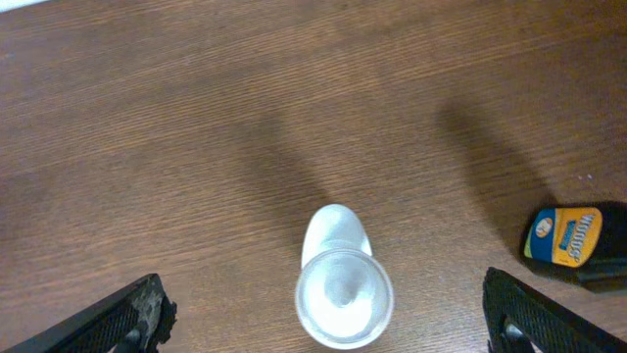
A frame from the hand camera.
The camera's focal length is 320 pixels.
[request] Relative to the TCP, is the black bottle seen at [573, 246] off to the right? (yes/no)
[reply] yes
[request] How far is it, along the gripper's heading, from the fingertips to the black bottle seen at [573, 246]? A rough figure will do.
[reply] About 7 centimetres.
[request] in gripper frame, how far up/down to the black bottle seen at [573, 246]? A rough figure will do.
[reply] Down by 4 centimetres.
